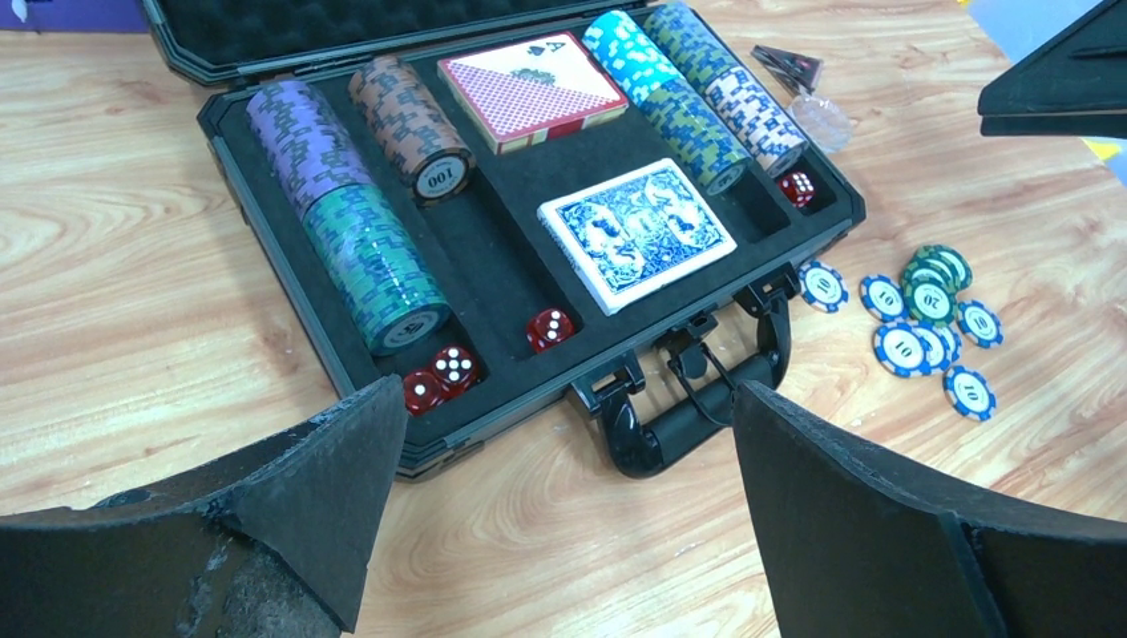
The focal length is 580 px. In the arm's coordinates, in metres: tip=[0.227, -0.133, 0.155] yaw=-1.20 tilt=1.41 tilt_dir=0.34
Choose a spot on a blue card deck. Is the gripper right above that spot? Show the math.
Blue card deck: at (639, 233)
Spot straight below the gripper: (495, 507)
Offset right in the image ~ 0.057 m
Offset up in the image ~ 0.129 m
Image right, in the arm's axes = (cos(yaw), sin(yaw)) = (cos(-1.20), sin(-1.20)) = (0.362, -0.932)
Image up, in the arm's axes = (-sin(yaw), cos(yaw)) = (0.932, 0.362)
Move = offset right * image right + offset up * image up = 0.057 * (0.362, -0.932) + 0.129 * (0.932, 0.362) = (0.141, -0.006) m
Goal = tip + move = (0.227, -0.133) + (0.141, -0.006) = (0.368, -0.139) m
Distance to move = sqrt(0.141**2 + (-0.006)**2) = 0.141 m
Lined up (within 0.02 m)? 0.141 >= 0.02, so no
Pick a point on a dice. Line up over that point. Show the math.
Dice: at (549, 328)
Spot straight below the gripper: (495, 507)
Offset right in the image ~ 0.013 m
Offset up in the image ~ 0.073 m
Image right, in the arm's axes = (cos(yaw), sin(yaw)) = (cos(-1.20), sin(-1.20)) = (0.362, -0.932)
Image up, in the arm's axes = (-sin(yaw), cos(yaw)) = (0.932, 0.362)
Move = offset right * image right + offset up * image up = 0.013 * (0.362, -0.932) + 0.073 * (0.932, 0.362) = (0.073, 0.014) m
Goal = tip + move = (0.227, -0.133) + (0.073, 0.014) = (0.300, -0.119) m
Distance to move = sqrt(0.073**2 + 0.014**2) = 0.074 m
Already lined up (within 0.02 m)? 0.074 >= 0.02, so no
